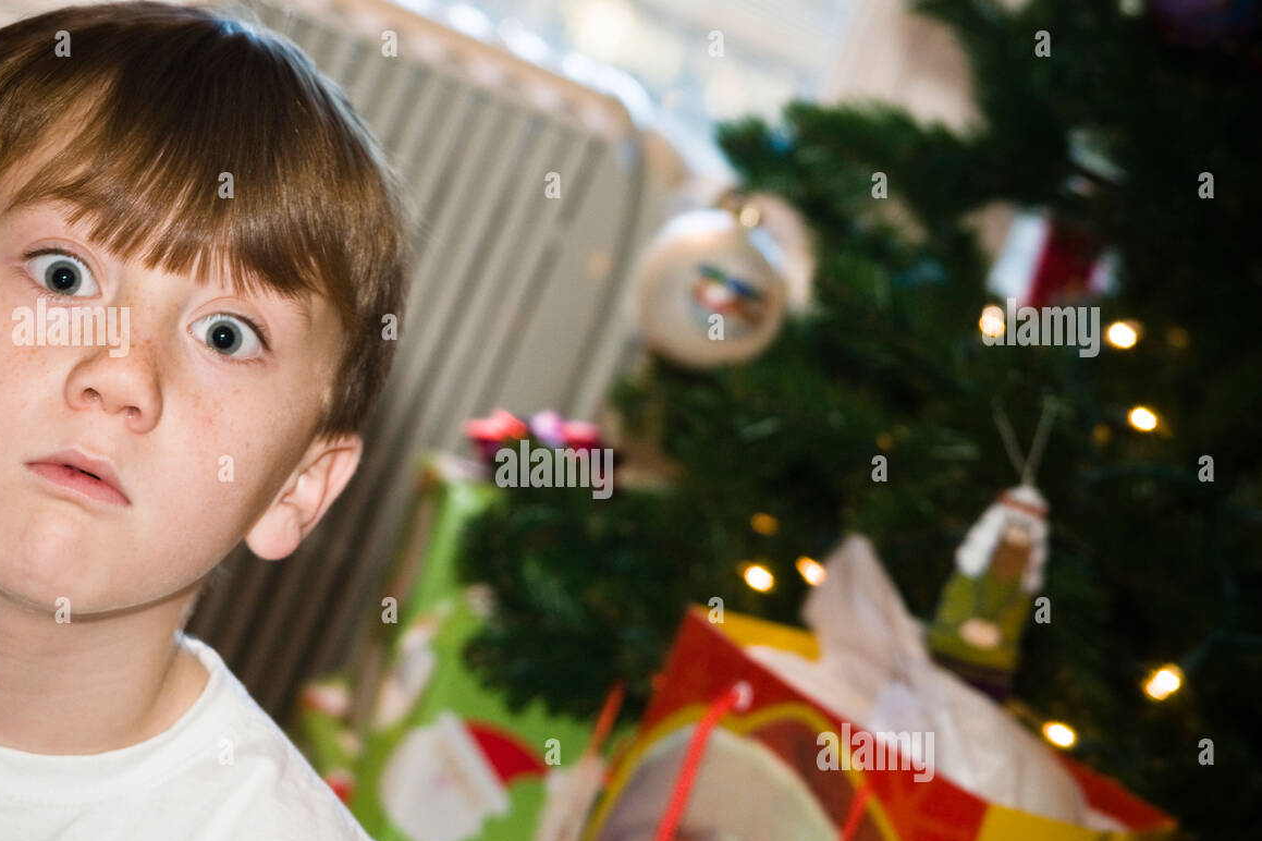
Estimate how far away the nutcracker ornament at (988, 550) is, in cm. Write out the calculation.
Opposite edges: (1049, 396), (965, 681)
Physical span ≈ 20.7 cm
Span in the image = √((1049 − 965)² + (681 − 396)²) = 297 px
Focal length ≈ 1250 px
Depth = focal length × physical span / span in the image = 1250 × 20.7 / 297 = 87.1 cm
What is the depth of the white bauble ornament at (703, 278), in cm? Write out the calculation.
Opposite edges: (711, 207), (711, 368)
Physical span ≈ 17.2 cm
Span in the image = 368 − 207 = 161 px
Depth = focal length × physical span / span in the image = 1250 × 17.2 / 161 = 133.5 cm
